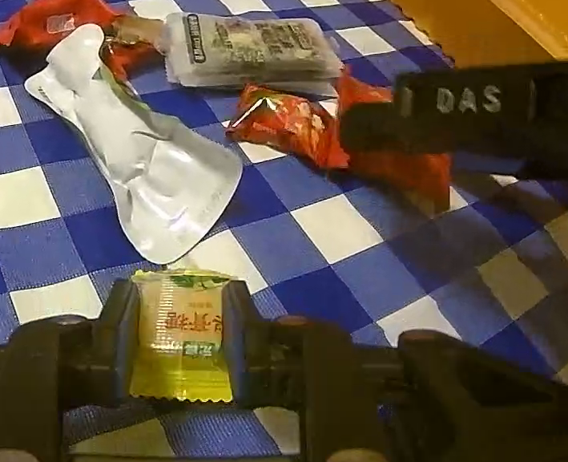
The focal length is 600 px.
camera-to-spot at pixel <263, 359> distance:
4 inches.
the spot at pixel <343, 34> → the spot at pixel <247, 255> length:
7 inches.
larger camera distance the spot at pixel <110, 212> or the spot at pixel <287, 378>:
The spot at pixel <110, 212>.
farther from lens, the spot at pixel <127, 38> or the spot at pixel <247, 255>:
The spot at pixel <127, 38>.
